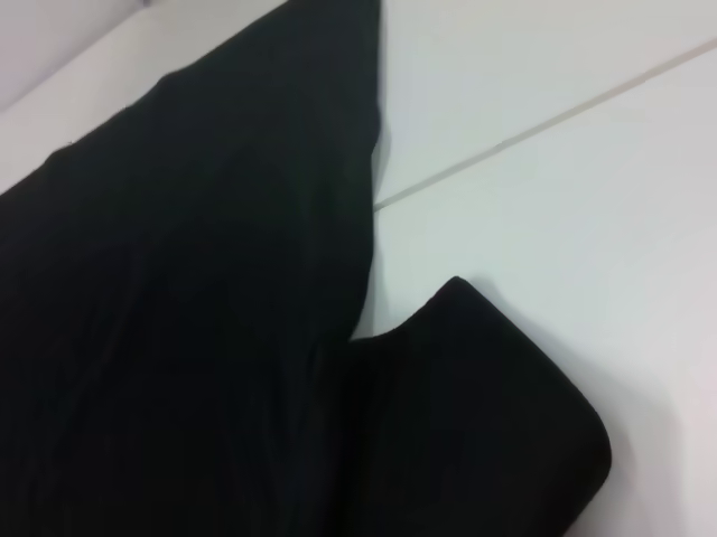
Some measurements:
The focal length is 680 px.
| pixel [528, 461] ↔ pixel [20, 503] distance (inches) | 11.9 |
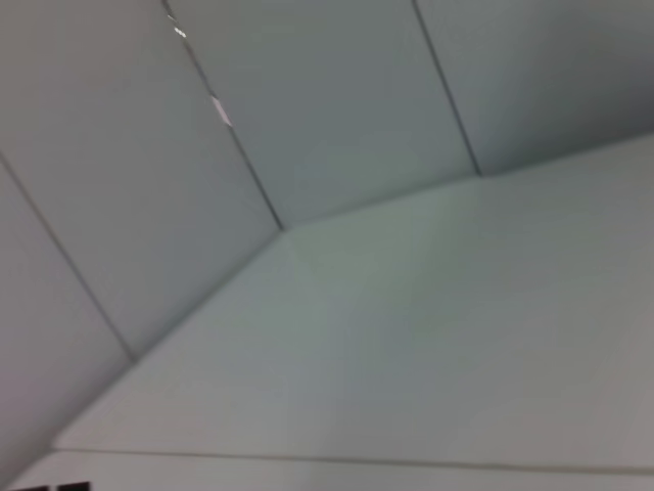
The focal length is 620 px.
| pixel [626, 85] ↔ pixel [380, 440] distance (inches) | 24.1 |
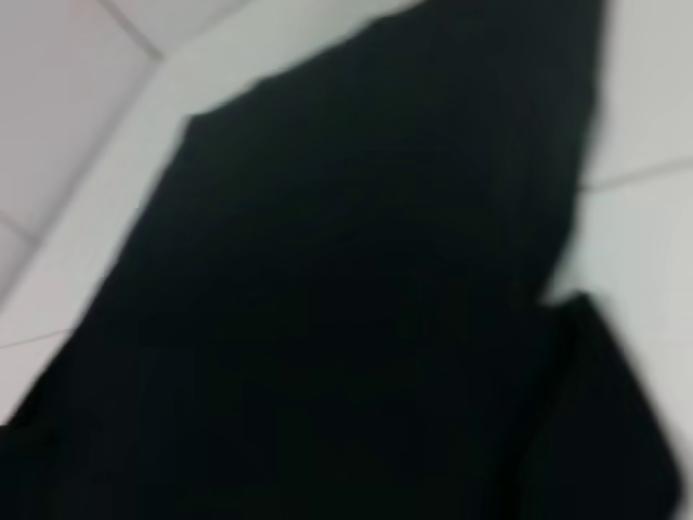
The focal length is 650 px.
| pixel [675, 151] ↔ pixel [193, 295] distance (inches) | 14.8 |
